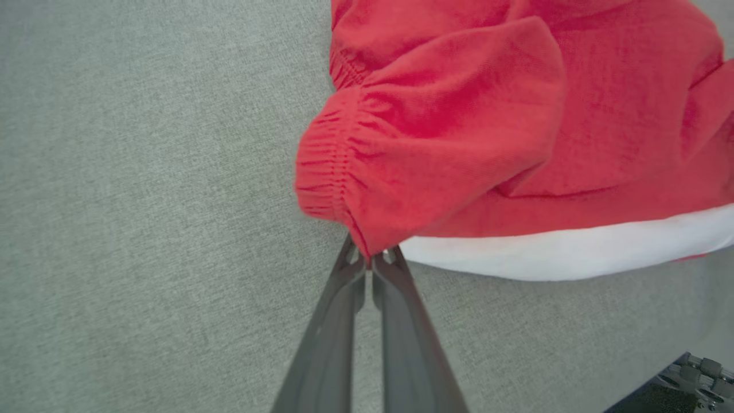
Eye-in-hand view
Depth estimate for pixel <151, 228>, please.
Answer: around 5.0 inches
Is pixel <504, 348> out past 10 inches from the camera? Yes or no?
Answer: no
Which of pixel <57, 378> and pixel <671, 205> is at the greater distance from the camera?
Answer: pixel <671, 205>
For the log: distance between pixel <145, 257> and pixel <504, 348>?
Answer: around 6.7 inches
